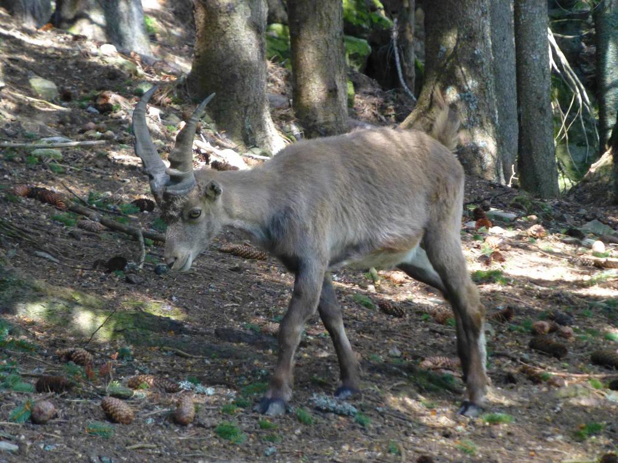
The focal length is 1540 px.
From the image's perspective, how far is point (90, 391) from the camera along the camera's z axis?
31.6 feet

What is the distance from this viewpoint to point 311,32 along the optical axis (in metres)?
23.3

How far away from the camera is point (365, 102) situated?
114 ft

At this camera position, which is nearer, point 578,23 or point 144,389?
point 144,389

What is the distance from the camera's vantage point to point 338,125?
23.7 m

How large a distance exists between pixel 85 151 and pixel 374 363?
7.91 metres

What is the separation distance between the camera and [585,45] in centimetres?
4700

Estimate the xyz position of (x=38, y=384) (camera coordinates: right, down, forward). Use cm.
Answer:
(-164, 93, 934)

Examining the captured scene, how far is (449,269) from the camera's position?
12117 mm

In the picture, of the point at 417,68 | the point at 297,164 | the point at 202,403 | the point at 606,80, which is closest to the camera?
the point at 202,403

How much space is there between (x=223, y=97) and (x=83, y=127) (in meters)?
2.12

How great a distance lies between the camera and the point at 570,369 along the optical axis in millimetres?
12961

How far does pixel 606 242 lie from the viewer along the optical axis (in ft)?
66.4

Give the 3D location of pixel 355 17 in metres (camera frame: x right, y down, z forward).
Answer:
(1.17, -5.42, 38.91)

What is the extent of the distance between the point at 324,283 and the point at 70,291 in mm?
1952

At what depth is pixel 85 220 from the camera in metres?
15.3

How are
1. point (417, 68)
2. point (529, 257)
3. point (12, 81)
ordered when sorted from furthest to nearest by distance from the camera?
point (417, 68) > point (12, 81) > point (529, 257)

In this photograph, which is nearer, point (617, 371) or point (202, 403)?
point (202, 403)

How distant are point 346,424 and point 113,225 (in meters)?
5.55

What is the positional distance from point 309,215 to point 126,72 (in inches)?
536

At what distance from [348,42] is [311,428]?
94.1 feet

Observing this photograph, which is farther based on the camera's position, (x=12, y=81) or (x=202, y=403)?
(x=12, y=81)

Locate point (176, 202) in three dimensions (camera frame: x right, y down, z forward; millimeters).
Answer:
(-914, -202, 10633)
